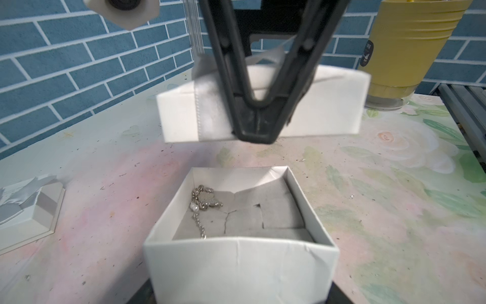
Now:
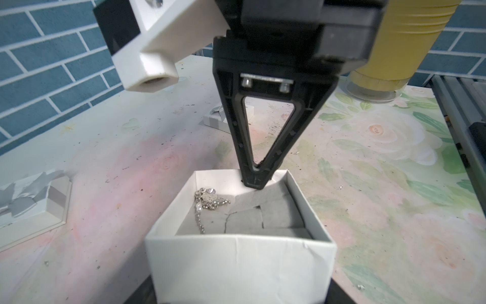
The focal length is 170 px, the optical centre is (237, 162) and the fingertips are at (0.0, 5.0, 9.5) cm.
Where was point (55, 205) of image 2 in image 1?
[44, 212]
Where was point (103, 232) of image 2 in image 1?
[92, 243]
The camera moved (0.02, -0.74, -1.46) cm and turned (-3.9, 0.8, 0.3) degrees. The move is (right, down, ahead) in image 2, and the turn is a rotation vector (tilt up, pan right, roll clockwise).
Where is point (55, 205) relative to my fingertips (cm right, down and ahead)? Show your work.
Same point in image 1: (44, 212)
Lens distortion: small
Corrected for the turn = (44, 212) rotated by (3.9, -0.8, -0.3) degrees = (42, 201)
Parallax in x = 42 - 55 = -13 px
Pixels from centre = 42 - 237 = -195 px
Depth = (focal length * move right - pixels from centre * move ahead) / parallax = (170 * 0.02 - (-195) * (-1.46)) / (-13) = (3.4 - 284.7) / (-13) = -281.3 / (-13) = 21.6 cm
Right of the camera: about -23.1 cm
Down from the camera: about 5.0 cm
Offset = (right, down, depth) - fingertips = (-23.1, 5.0, 21.6) - (0.0, 5.0, 9.5) = (-23.1, 0.0, 12.1) cm
Between the fingers? no
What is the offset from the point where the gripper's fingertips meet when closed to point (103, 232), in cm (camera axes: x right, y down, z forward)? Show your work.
Same point in image 1: (92, 243)
Lens distortion: small
Corrected for the turn = (92, 243) rotated by (3.9, -0.8, -0.3) degrees = (93, 231)
Parallax in x = 93 - 103 = -10 px
Pixels from centre = 93 - 237 = -144 px
Depth = (focal length * move right - pixels from centre * move ahead) / parallax = (170 * 0.02 - (-144) * (-1.46)) / (-10) = (3.4 - 210.24) / (-10) = -206.84 / (-10) = 20.7 cm
Right of the camera: about -16.3 cm
Down from the camera: about 7.9 cm
Offset = (right, down, depth) - fingertips = (-16.3, 7.9, 20.7) - (0.0, 5.0, 9.5) = (-16.3, 2.9, 11.2) cm
Between the fingers? no
